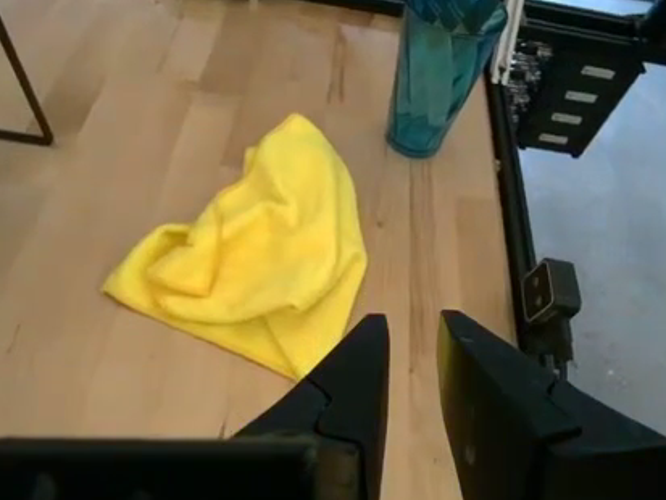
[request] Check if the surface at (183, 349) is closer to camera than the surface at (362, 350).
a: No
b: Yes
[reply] a
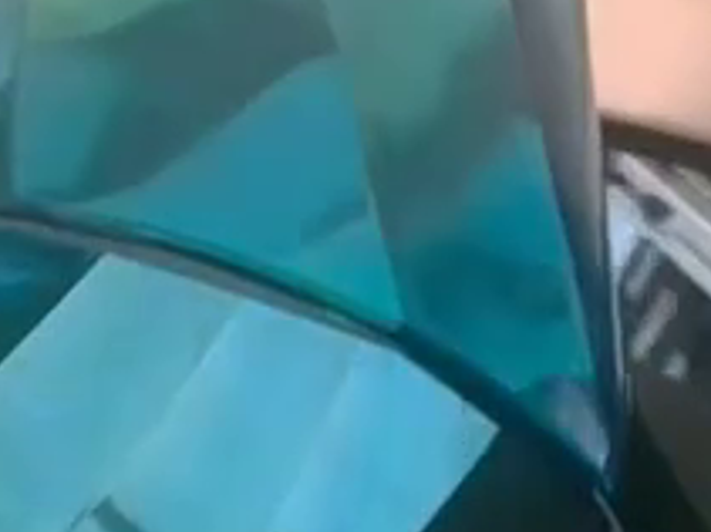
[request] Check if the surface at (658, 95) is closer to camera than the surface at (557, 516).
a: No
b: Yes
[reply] a
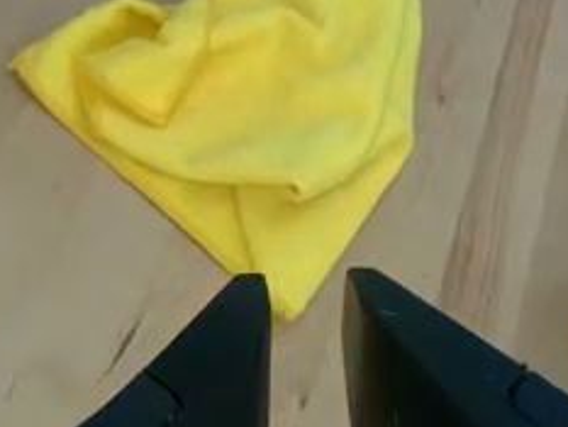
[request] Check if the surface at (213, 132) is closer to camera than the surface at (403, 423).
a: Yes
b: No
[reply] b
